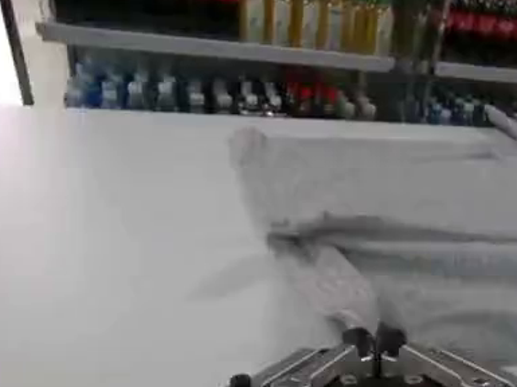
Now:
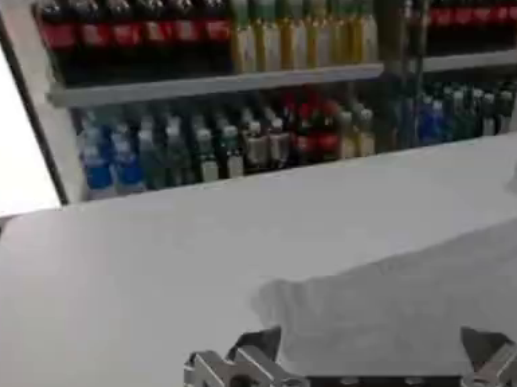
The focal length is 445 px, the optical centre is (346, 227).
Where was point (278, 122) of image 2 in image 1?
[277, 101]
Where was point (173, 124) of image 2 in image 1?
[168, 82]
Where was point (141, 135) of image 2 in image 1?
[132, 87]
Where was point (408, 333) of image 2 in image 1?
[299, 291]
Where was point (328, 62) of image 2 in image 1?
[337, 47]
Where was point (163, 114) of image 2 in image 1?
[159, 72]
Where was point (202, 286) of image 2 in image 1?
[77, 200]
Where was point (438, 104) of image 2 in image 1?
[447, 112]
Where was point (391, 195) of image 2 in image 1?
[344, 156]
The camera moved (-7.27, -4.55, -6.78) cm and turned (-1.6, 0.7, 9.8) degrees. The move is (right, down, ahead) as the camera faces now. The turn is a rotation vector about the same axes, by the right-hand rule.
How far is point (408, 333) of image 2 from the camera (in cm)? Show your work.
Match in image 1: (299, 291)
Lens distortion: small
Without the rotation = (299, 291) rotated by (1.6, -0.7, -9.8) degrees = (304, 286)
Disparity in x = 304 - 408 = -104 px
Pixels from centre = 304 - 346 = -42 px
Depth = (focal length * move right - pixels from centre * move ahead) / disparity = (445 * (-7.27) - (-42) * (-6.78)) / (-104) = (-3235.15 - 284.76) / (-104) = -3519.91 / (-104) = 33.8 cm
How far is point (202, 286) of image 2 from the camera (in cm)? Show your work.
Match in image 1: (77, 200)
Lens distortion: small
Without the rotation = (77, 200) rotated by (1.6, -0.7, -9.8) degrees = (68, 234)
Disparity in x = 68 - 202 = -134 px
Pixels from centre = 68 - 346 = -278 px
Depth = (focal length * move right - pixels from centre * move ahead) / disparity = (445 * (-7.27) - (-278) * (-6.78)) / (-134) = (-3235.15 - 1884.84) / (-134) = -5119.99 / (-134) = 38.2 cm
